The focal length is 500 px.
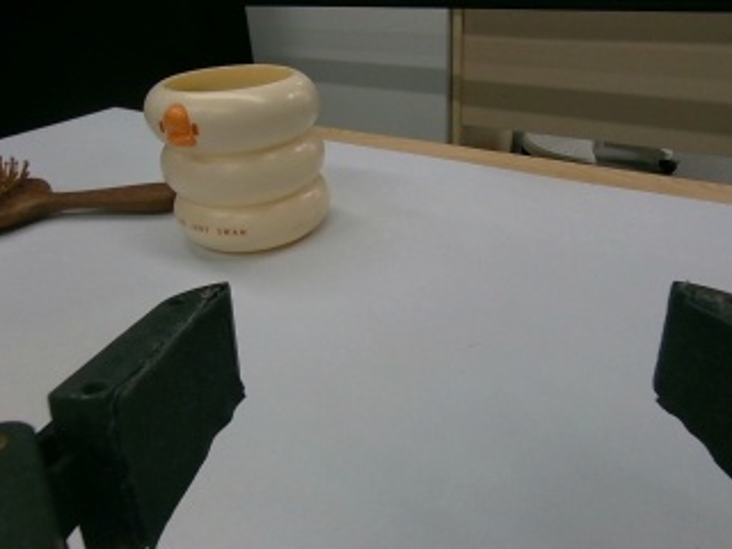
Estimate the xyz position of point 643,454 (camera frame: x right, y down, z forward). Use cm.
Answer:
(10.4, 6.7, 17.7)

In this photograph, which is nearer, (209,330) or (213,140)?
(209,330)

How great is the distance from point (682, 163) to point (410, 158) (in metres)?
1.779

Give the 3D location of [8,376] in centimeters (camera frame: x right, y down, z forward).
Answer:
(-16.6, 4.7, 24.4)

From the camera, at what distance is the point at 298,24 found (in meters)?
1.627

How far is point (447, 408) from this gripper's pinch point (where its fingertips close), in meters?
0.106

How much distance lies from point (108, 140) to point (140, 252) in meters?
0.288

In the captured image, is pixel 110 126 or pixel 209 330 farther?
pixel 110 126

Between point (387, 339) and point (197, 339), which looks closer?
point (197, 339)

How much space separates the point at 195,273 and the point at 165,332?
0.246 meters

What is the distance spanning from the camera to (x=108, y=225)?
378 millimetres

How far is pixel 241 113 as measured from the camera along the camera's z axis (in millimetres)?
278

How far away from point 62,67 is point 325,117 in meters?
0.867

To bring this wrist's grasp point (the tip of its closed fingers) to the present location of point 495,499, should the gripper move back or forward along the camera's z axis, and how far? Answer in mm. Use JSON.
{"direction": "forward", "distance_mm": 57}

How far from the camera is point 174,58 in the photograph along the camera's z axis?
1.280m

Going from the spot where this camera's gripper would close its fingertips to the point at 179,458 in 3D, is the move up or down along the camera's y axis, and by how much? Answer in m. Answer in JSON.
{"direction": "down", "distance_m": 0.020}

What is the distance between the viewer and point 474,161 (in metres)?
0.476

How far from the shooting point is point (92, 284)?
307mm

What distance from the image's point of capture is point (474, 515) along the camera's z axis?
0.164 meters

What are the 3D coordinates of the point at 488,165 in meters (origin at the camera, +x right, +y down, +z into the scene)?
(0.118, -0.104, 0.468)

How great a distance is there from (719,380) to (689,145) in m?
1.425

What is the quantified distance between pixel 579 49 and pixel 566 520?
135.9cm

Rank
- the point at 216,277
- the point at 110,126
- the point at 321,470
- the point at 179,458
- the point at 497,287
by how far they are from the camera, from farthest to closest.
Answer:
the point at 110,126
the point at 216,277
the point at 497,287
the point at 321,470
the point at 179,458

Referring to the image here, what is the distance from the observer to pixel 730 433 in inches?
3.04

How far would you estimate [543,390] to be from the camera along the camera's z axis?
0.208 metres

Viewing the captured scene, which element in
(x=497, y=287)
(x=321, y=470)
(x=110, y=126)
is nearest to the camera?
(x=321, y=470)

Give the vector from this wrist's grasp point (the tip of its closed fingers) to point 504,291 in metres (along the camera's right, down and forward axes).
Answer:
(0.059, 0.003, 0.159)
